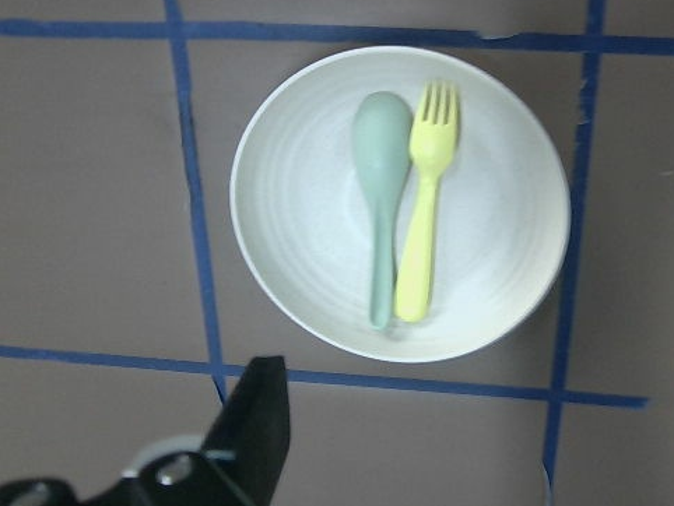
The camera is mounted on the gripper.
Q: How wide is the plate @ [301, 221] from the gripper's point of view?
[A] 20.0 cm [B] 10.3 cm
A: [A] 20.0 cm
